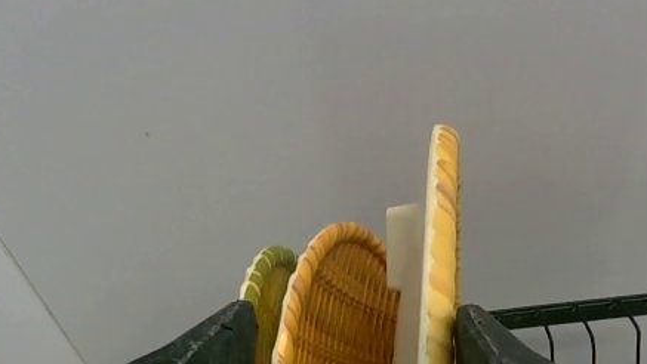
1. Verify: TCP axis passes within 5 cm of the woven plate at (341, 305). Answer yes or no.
No.
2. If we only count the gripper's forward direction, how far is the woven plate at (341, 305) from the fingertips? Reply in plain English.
The fingertips would draw even with the woven plate at (341, 305) after a forward move of 6.4 cm.
